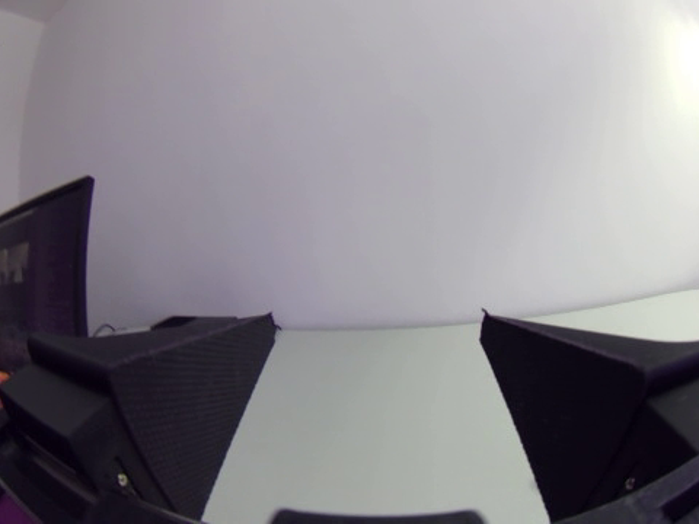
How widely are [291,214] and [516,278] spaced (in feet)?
1.34

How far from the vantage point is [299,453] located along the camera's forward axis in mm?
303

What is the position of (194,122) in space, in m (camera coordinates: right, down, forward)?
(-0.284, -0.242, 0.511)

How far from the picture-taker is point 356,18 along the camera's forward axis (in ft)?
1.39

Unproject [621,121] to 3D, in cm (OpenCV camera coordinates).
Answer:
(49.5, -24.9, 41.1)

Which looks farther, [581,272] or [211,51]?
[581,272]

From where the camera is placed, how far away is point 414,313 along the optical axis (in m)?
0.58

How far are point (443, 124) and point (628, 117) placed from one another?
14.92 inches

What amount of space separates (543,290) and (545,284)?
0.040ft

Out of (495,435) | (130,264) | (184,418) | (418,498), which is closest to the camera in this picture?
(184,418)

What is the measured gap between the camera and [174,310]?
64.3cm

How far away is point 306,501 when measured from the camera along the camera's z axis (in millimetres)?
238

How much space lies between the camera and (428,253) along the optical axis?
54.0 cm

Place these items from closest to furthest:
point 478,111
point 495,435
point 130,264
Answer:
1. point 495,435
2. point 478,111
3. point 130,264

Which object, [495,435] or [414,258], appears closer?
[495,435]

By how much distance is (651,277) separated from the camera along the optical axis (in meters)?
0.50

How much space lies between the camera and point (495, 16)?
388 mm

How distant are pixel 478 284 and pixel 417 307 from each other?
0.12 metres

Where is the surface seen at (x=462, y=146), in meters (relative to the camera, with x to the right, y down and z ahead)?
(0.176, -0.180, 0.474)

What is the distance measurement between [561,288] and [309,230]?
1.571 feet

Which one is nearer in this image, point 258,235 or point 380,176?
point 380,176

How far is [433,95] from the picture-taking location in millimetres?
453

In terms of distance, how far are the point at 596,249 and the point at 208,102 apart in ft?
2.50
